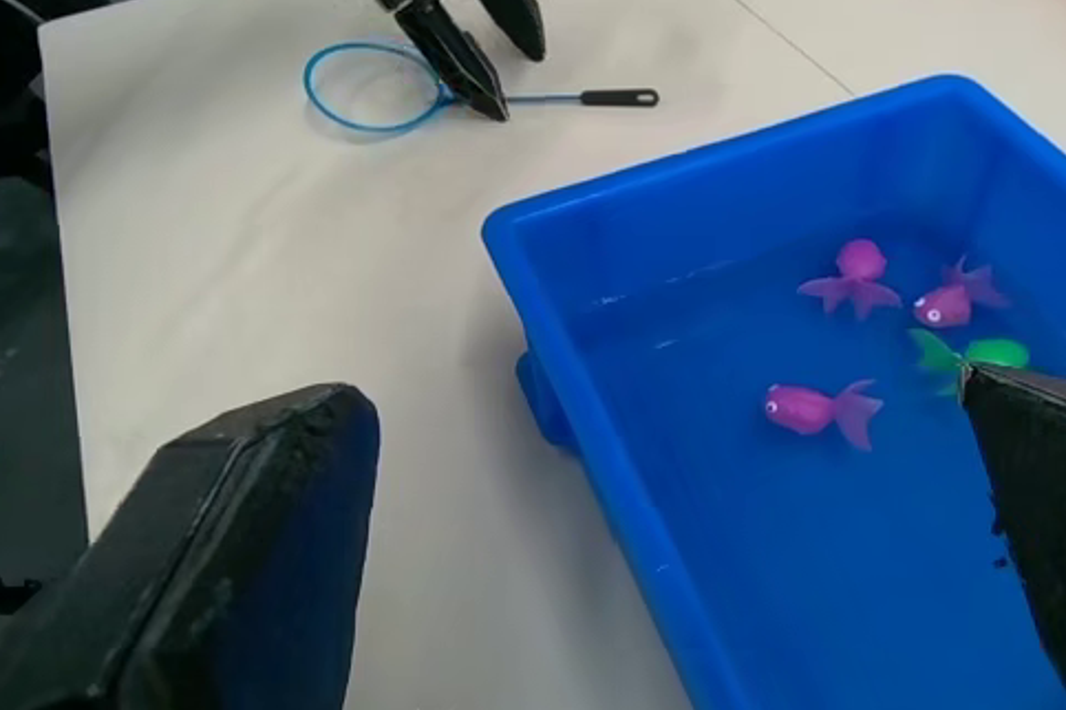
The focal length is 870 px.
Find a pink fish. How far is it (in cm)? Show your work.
Pixel: (800, 409)
Endpoints: (768, 389), (873, 416)
Size in the image = √((873 − 768)² + (416 − 389)²) = 108 px
Actual size ≈ 3.9 cm
Distance = focal length × actual size ÷ size in the image = 870 × 3.9 ÷ 108 = 31.4 cm
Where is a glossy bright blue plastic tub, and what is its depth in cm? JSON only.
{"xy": [632, 296], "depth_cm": 32.3}
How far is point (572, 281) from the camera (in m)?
0.305
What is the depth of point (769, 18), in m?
0.509
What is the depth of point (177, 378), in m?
0.358
